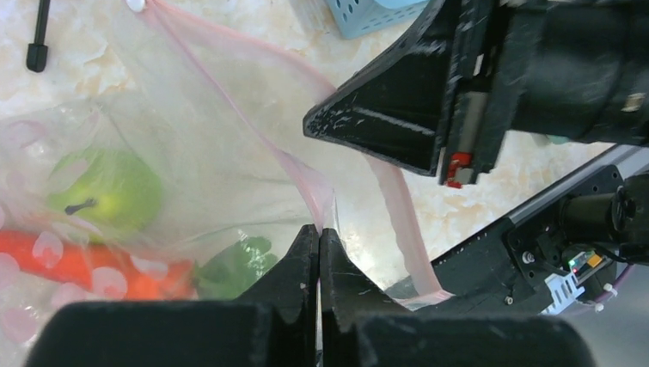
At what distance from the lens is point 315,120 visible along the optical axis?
0.691 ft

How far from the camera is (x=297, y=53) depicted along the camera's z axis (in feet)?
1.208

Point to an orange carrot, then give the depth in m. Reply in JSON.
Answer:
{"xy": [59, 262], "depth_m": 0.287}

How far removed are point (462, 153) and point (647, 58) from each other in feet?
0.235

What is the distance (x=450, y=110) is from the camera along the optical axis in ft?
0.542

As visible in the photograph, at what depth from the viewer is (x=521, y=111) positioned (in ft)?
0.514

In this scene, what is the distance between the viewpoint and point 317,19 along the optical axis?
379mm

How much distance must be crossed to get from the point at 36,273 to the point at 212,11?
0.269m

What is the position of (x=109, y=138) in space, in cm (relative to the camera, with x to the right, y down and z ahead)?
(-18.3, -3.8, 31.1)

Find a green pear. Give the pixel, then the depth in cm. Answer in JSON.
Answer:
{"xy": [106, 191], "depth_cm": 30.5}

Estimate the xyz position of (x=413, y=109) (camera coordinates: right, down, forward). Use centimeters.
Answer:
(4.4, -3.7, 18.5)

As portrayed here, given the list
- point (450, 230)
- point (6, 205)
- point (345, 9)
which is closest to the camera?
point (6, 205)

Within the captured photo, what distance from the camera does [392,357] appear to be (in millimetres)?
32

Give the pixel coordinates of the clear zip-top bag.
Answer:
(198,155)

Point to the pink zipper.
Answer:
[312,187]

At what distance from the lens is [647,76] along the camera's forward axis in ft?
0.455

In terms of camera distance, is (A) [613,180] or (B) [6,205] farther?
(A) [613,180]

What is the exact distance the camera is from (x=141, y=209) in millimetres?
314

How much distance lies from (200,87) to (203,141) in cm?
5.1

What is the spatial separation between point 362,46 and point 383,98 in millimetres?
228

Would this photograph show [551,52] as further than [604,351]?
No
